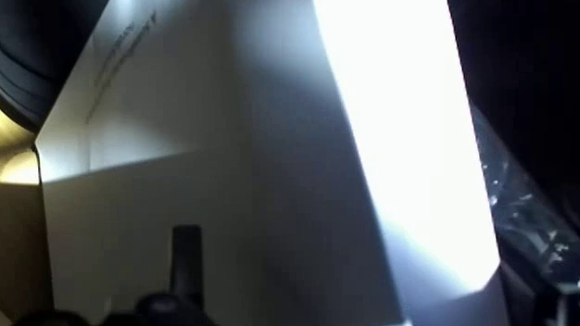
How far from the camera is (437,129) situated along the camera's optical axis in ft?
0.479

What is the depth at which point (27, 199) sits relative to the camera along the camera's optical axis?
353mm

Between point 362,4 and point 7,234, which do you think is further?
point 7,234

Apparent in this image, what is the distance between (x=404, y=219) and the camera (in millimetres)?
142

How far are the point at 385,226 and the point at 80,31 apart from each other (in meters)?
0.186

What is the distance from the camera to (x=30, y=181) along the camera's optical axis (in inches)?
14.09

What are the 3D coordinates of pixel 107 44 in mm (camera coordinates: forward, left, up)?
(241, 66, 43)

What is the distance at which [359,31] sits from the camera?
146 mm

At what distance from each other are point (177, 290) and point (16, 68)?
20.2 centimetres

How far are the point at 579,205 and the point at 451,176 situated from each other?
4.33 inches

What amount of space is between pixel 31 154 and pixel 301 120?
0.255m

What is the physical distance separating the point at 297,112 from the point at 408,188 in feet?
0.100

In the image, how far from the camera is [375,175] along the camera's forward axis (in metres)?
0.142

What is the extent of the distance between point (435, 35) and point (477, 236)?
0.043 metres

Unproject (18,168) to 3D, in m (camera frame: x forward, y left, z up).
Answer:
(0.357, 0.148, -0.003)

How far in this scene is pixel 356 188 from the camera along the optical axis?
0.145m

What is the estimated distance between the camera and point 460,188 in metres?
0.145

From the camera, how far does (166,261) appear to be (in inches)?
8.53

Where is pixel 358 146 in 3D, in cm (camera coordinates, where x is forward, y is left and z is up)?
(14.3, -1.4, 0.3)
